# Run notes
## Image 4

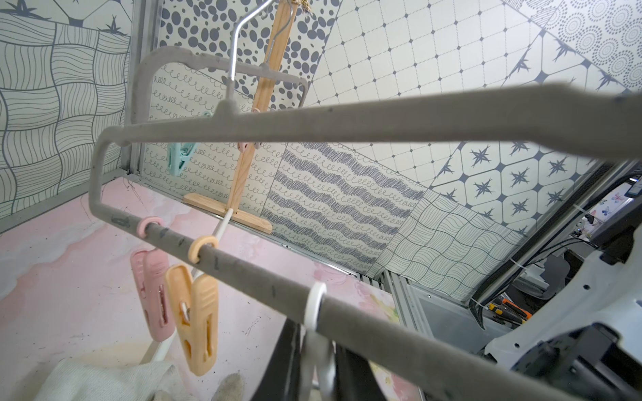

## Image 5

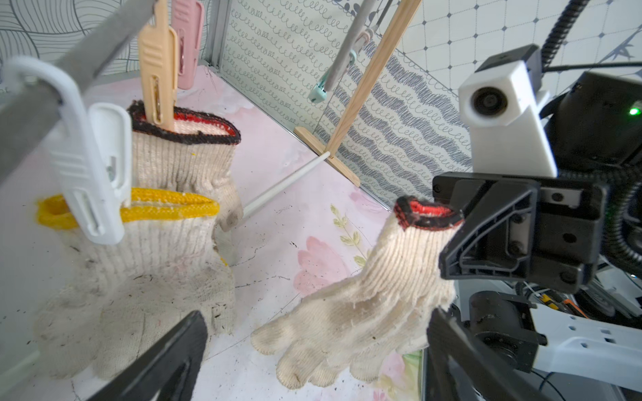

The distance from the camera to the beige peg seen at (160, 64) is 11.7 cm.
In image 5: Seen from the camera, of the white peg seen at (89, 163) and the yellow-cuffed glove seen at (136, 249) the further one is the yellow-cuffed glove.
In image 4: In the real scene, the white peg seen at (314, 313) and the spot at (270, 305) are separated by 1.9 cm, point to point.
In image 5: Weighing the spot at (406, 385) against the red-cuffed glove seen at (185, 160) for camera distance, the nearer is the red-cuffed glove seen at (185, 160).
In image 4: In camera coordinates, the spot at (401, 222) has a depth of 61.8 cm.
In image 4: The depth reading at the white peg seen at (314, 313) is 7.3 cm.
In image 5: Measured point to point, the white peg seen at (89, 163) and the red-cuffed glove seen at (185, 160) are 8.7 cm apart.
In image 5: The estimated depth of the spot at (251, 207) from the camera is 39.0 cm.
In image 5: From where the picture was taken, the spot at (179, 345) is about 7.8 cm away.
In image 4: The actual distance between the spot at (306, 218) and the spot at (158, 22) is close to 50.8 cm.
